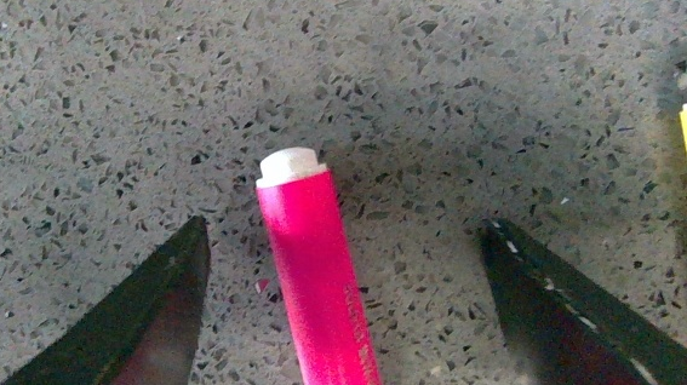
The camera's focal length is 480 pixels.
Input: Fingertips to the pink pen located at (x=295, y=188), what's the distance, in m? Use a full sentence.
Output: The distance from the fingertips to the pink pen located at (x=295, y=188) is 0.019 m.
